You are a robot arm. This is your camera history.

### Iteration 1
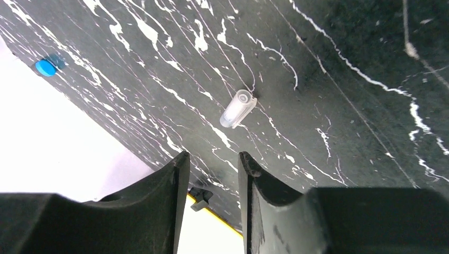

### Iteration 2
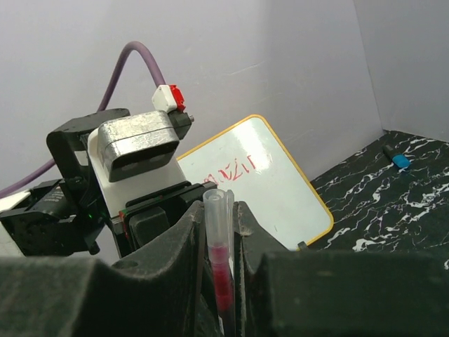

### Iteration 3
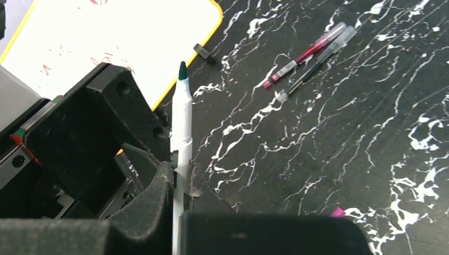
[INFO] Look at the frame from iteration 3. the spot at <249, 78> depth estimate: 503 mm.
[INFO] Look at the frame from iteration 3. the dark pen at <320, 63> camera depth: 445 mm.
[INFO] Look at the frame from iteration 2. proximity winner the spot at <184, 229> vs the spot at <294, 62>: The spot at <184, 229>.
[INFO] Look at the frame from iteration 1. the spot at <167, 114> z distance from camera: 255 mm.
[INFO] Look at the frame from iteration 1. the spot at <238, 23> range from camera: 117 mm.
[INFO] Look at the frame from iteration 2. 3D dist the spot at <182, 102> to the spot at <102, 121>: 79 mm.
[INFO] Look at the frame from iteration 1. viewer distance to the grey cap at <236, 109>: 154 mm.
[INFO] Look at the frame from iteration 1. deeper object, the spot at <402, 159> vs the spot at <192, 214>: The spot at <192, 214>.
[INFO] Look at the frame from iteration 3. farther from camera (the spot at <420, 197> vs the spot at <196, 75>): The spot at <196, 75>.
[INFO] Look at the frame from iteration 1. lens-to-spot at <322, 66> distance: 109 mm.
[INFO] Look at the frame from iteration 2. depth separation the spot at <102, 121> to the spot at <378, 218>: 329 mm.
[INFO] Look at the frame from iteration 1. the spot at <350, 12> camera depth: 86 mm.
